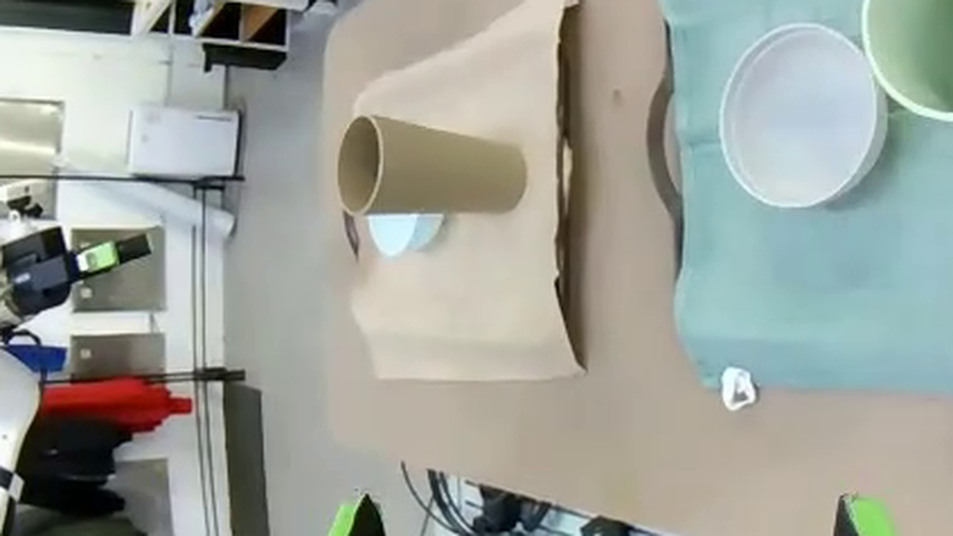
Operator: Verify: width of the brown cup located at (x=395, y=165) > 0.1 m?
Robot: No.
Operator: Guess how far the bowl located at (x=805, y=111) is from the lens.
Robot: 20.1 in.
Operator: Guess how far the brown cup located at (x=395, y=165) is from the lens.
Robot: 25.3 in.
